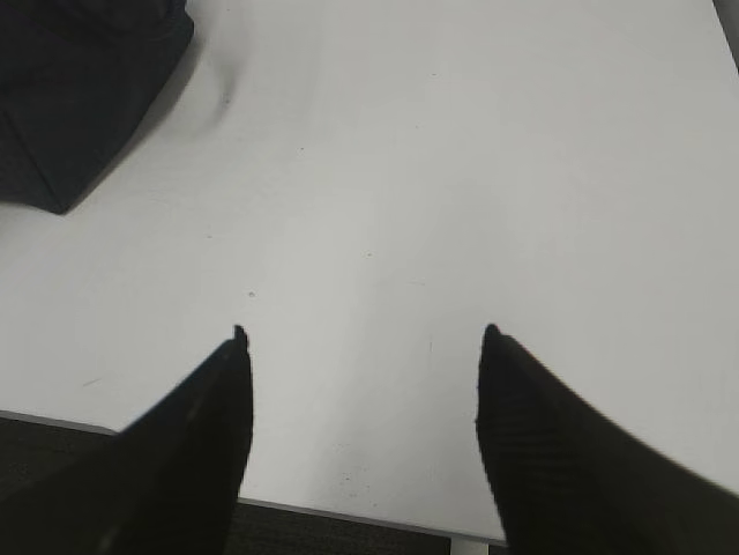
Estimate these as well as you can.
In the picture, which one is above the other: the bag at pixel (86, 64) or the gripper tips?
the bag at pixel (86, 64)

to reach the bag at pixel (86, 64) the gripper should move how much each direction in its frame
left: 18.3 centimetres / up: 3.2 centimetres / forward: 30.9 centimetres

